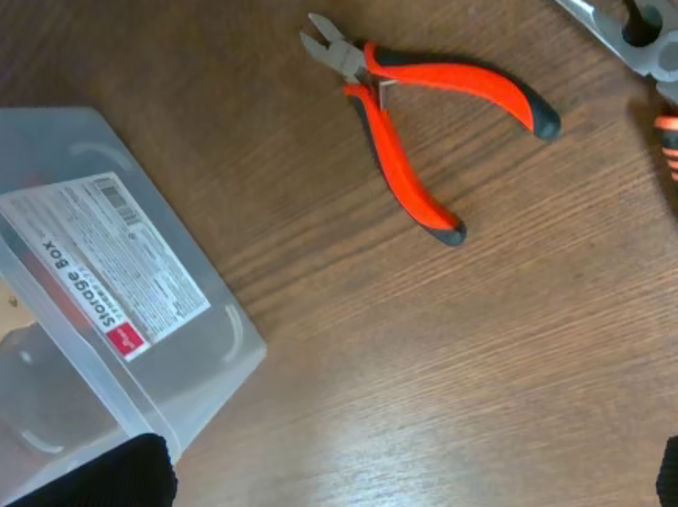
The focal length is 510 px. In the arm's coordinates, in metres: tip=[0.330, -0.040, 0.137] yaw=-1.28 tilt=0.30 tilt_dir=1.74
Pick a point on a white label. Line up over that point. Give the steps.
White label: at (79, 219)
Where the gripper would land: (515, 231)
Offset right in the image ~ -0.185 m
Offset up in the image ~ 0.005 m
Image right, in the arm's axes = (cos(yaw), sin(yaw)) = (cos(-1.28), sin(-1.28)) = (0.287, -0.958)
Image up, in the arm's axes = (-sin(yaw), cos(yaw)) = (0.958, 0.287)
Move = offset right * image right + offset up * image up = -0.185 * (0.287, -0.958) + 0.005 * (0.958, 0.287) = (-0.048, 0.179) m
New position = tip + move = (0.330, -0.040) + (-0.048, 0.179) = (0.282, 0.139) m
Distance to move = sqrt((-0.048)**2 + 0.179**2) = 0.185 m
Lined up before the move (within 0.02 m)? 0.185 >= 0.02, so no
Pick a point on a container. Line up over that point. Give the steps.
Container: at (107, 340)
Where the gripper would land: (515, 231)
Offset right in the image ~ -0.154 m
Offset up in the image ~ -0.035 m
Image right, in the arm's axes = (cos(yaw), sin(yaw)) = (cos(-1.28), sin(-1.28)) = (0.287, -0.958)
Image up, in the arm's axes = (-sin(yaw), cos(yaw)) = (0.958, 0.287)
Move = offset right * image right + offset up * image up = -0.154 * (0.287, -0.958) + (-0.035) * (0.958, 0.287) = (-0.078, 0.137) m
New position = tip + move = (0.330, -0.040) + (-0.078, 0.137) = (0.252, 0.097) m
Distance to move = sqrt((-0.078)**2 + 0.137**2) = 0.158 m
Lined up before the move (within 0.02 m)? 0.158 >= 0.02, so no
